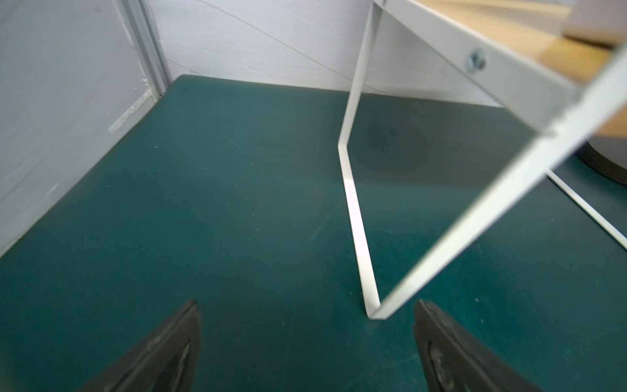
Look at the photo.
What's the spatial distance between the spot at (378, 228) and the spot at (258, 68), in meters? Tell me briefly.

The estimated distance from the spot at (258, 68) to the spot at (378, 228) is 0.33 m.

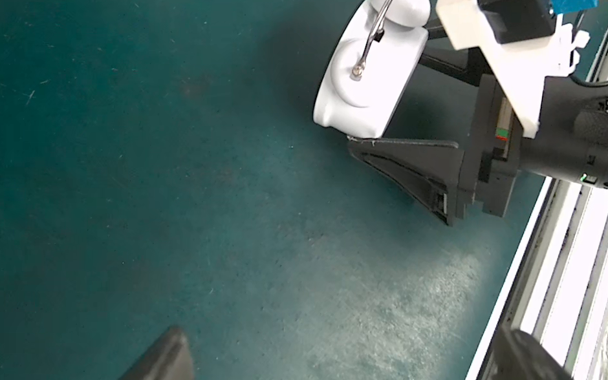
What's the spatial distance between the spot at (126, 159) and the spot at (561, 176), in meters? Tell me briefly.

The estimated distance from the spot at (561, 176) to the spot at (126, 159) is 0.26 m.

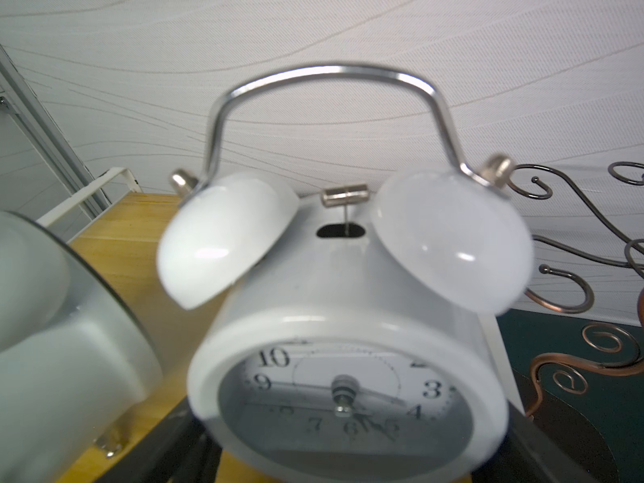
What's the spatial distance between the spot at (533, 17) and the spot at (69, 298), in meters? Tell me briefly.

The estimated distance from the spot at (69, 298) to the spot at (533, 17) is 0.40 m.

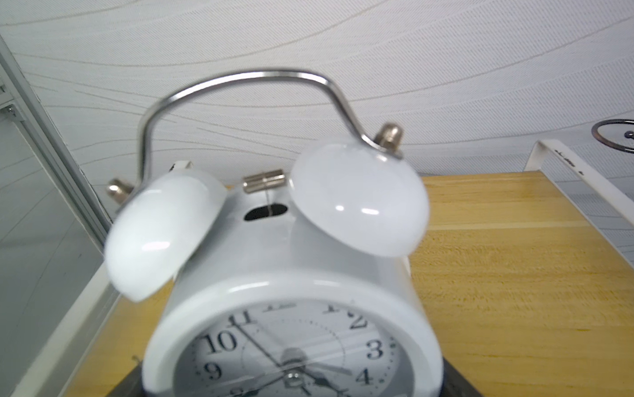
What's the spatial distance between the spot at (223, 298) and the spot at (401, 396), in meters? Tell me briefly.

The estimated distance from the spot at (401, 396) to the spot at (223, 298) is 0.05 m.

